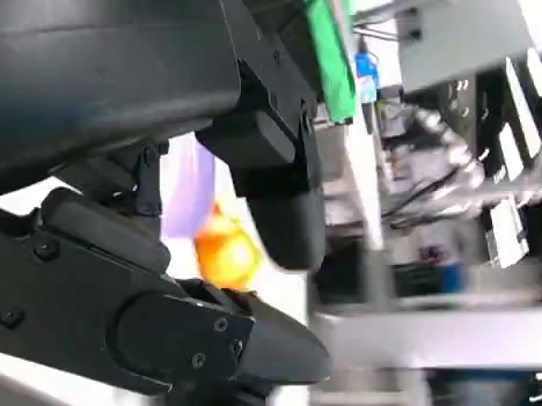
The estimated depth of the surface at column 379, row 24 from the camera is 1.50 m.
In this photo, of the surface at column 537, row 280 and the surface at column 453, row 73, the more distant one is the surface at column 537, row 280.
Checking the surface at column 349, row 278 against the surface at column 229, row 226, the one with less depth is the surface at column 229, row 226.
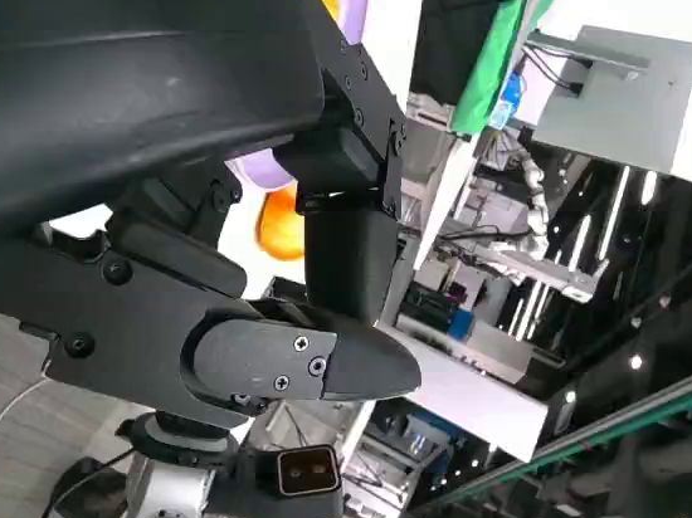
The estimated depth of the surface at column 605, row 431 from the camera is 3.56 m.
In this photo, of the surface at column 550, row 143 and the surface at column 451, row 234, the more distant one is the surface at column 451, row 234.
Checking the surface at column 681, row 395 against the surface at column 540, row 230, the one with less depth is the surface at column 540, row 230.
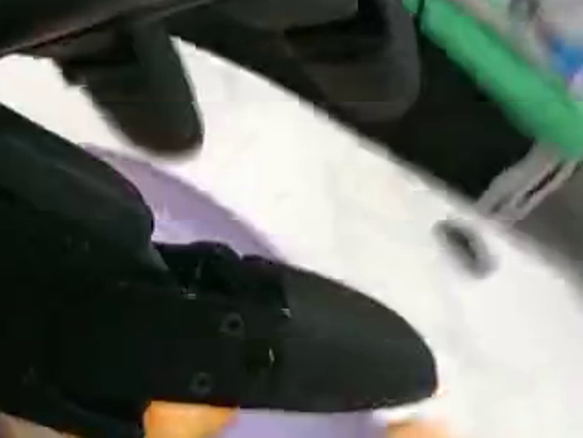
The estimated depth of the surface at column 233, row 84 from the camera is 0.56 m.
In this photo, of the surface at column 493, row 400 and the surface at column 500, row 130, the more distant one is the surface at column 500, row 130.
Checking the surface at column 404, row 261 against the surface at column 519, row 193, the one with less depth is the surface at column 404, row 261.
